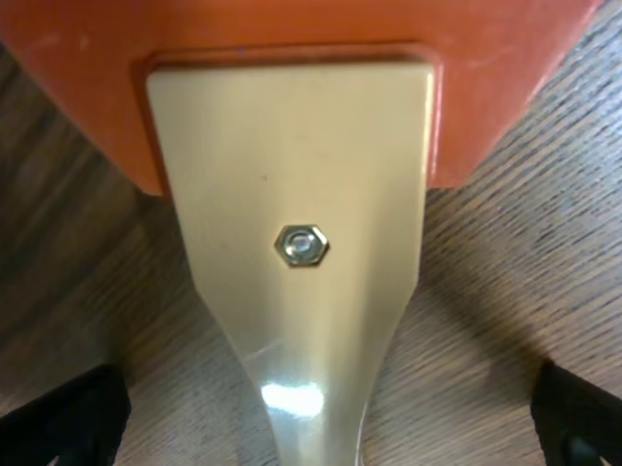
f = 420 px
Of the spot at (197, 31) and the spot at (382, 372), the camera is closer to the spot at (197, 31).
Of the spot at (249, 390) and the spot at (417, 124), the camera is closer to the spot at (417, 124).
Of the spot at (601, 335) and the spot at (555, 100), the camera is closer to the spot at (555, 100).
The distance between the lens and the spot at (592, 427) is 7.2 cm.
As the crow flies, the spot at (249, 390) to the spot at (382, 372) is 3.2 cm.
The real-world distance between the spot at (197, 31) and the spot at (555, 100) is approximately 5.3 cm.
